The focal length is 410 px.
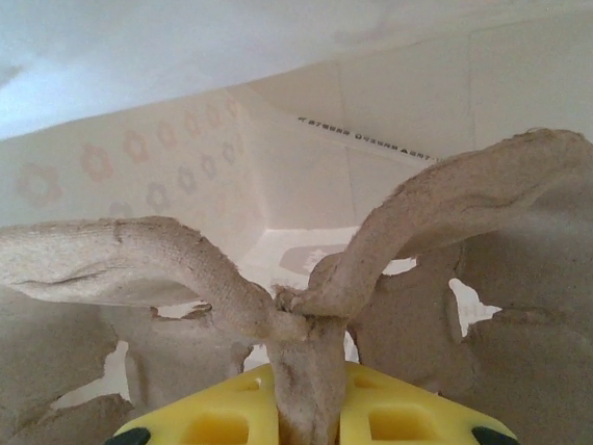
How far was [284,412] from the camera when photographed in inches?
2.66

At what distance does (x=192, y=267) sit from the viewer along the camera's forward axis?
2.74 inches

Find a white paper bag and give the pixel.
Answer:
[175,42]

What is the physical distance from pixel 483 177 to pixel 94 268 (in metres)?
0.079

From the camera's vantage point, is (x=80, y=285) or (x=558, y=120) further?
(x=558, y=120)

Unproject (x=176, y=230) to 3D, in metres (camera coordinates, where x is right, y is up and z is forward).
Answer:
(-0.021, -0.001, 0.072)

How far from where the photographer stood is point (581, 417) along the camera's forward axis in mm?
106

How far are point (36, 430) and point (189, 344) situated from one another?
2.09 inches

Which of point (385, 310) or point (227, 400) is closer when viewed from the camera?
point (227, 400)

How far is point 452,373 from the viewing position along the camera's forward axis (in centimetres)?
11.6

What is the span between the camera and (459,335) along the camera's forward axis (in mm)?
117

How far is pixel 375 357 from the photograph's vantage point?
0.101m

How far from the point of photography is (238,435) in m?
0.069

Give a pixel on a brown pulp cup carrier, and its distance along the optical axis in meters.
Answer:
(456, 203), 0.078 meters

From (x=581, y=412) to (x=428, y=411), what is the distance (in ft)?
0.227

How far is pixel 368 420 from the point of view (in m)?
0.066

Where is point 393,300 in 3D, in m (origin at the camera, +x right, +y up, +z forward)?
(0.025, -0.020, 0.103)

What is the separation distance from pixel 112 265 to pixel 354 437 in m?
0.055

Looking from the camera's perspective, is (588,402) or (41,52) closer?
(588,402)
